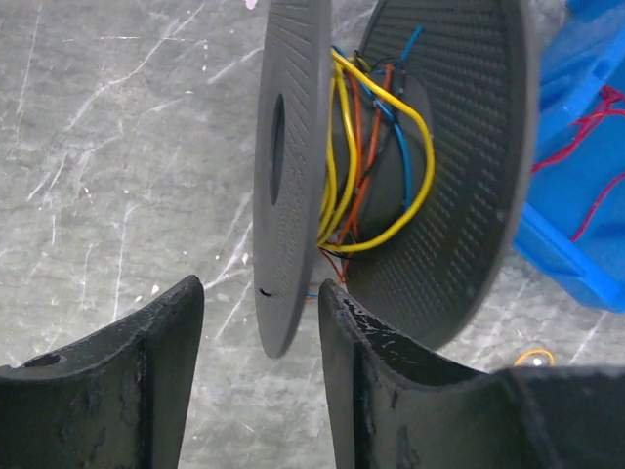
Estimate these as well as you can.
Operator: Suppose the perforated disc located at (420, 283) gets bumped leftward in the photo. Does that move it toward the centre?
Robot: yes
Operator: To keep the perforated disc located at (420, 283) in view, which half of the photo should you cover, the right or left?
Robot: left
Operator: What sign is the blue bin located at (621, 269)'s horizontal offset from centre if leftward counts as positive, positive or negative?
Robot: negative
